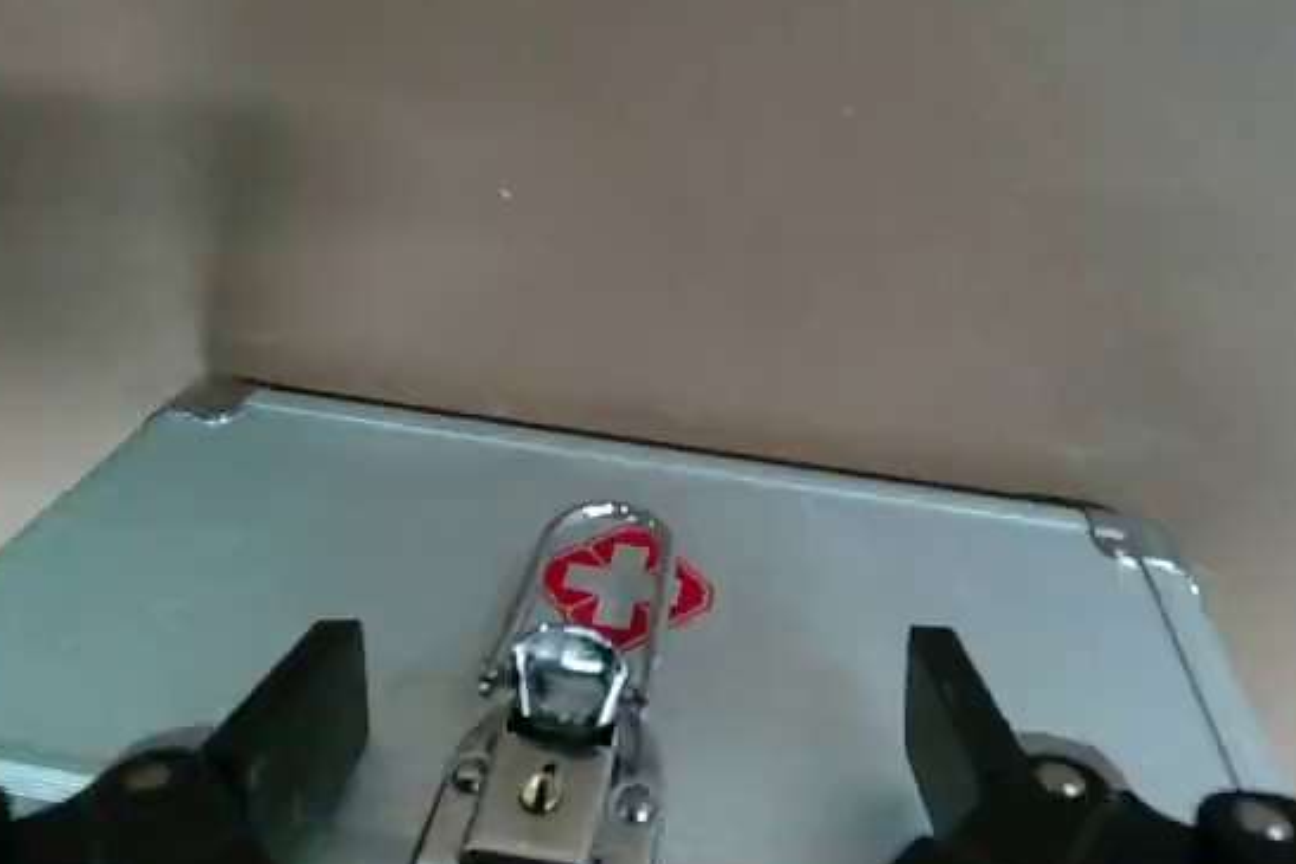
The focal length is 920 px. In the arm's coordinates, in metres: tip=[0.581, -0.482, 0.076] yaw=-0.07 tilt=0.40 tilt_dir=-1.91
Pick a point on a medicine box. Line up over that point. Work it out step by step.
Medicine box: at (877, 569)
Going straight down, the gripper lands at: (642, 639)
Gap right in the image ~ 0.043 m
Gap up in the image ~ -0.016 m, ignoring height (the point only appears above the landing spot because of the viewpoint)
Image right, in the arm's axes = (cos(yaw), sin(yaw)) = (cos(-0.07), sin(-0.07)) = (0.998, -0.070)
Image up, in the arm's axes = (-sin(yaw), cos(yaw)) = (0.070, 0.998)
Move = gap right * image right + gap up * image up = 0.043 * (0.998, -0.070) + (-0.016) * (0.070, 0.998) = (0.042, -0.019) m
Goal = tip + move = (0.581, -0.482) + (0.042, -0.019) = (0.623, -0.501) m
Length of the move = sqrt(0.042**2 + (-0.019)**2) = 0.046 m
Already lined up (within 0.02 m)? 0.046 >= 0.02, so no
